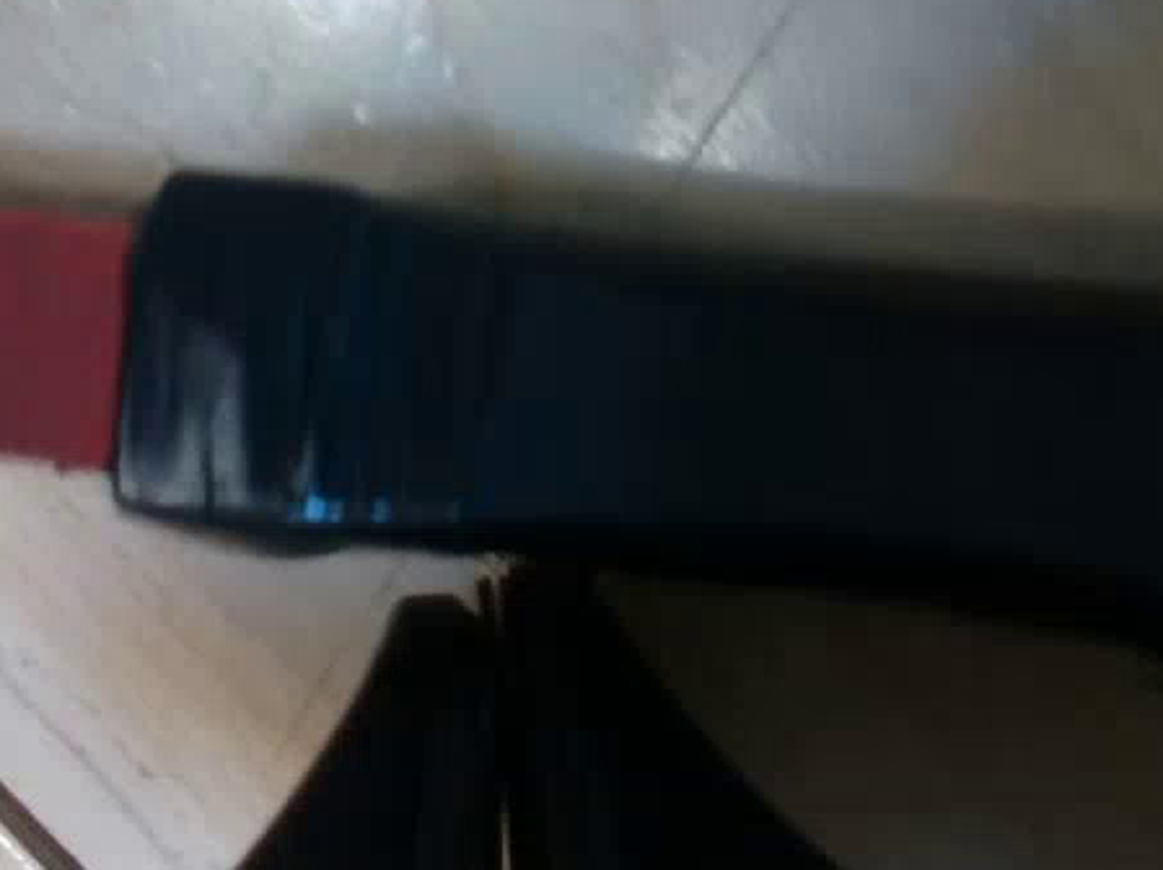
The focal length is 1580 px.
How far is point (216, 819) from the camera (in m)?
0.15
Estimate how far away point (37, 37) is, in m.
0.14
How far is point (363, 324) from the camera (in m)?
0.10
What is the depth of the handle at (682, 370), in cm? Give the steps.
True size ~ 2.1 cm
Edge pixels: (665, 571), (693, 246)
Size in the image = sqrt((693 - 665)**2 + (571 - 246)**2) = 326 px
Depth = focal length * true size / size in the image = 1580 * 2.1 / 326 = 10.2 cm
